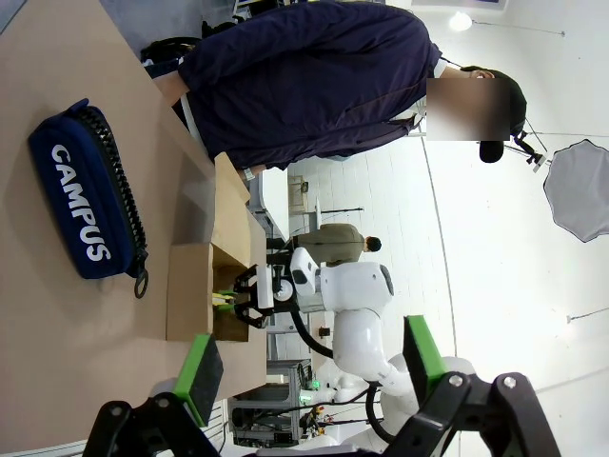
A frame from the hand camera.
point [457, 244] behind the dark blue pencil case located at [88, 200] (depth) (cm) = 382.3
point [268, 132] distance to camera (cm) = 83.1
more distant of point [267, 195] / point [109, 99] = point [267, 195]
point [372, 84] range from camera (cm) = 76.0
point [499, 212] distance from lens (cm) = 413.7
